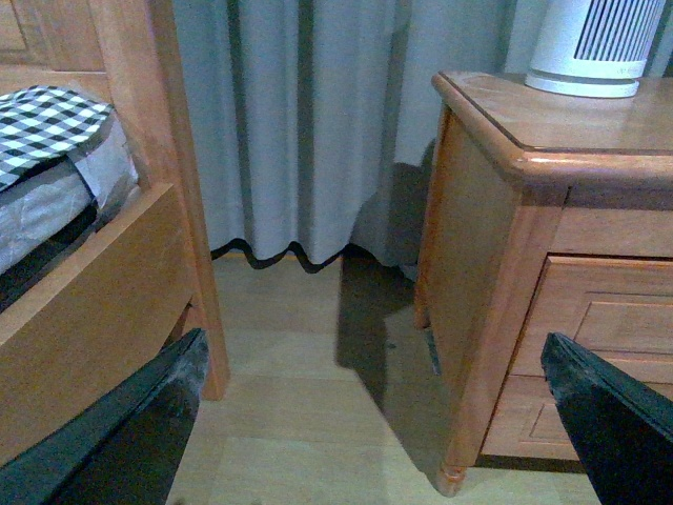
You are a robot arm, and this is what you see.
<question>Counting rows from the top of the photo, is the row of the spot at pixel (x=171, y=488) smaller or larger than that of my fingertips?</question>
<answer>The row number is larger for the spot at pixel (x=171, y=488).</answer>
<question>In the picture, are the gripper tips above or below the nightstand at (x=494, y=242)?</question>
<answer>The gripper tips appear below the nightstand at (x=494, y=242) in the picture.</answer>
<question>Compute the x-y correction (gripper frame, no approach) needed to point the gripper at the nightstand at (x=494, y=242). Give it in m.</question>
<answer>It's 0.140 m right and 0.114 m down.</answer>
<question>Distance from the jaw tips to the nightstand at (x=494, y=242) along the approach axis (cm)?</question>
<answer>About 27.0 cm, forward only.</answer>
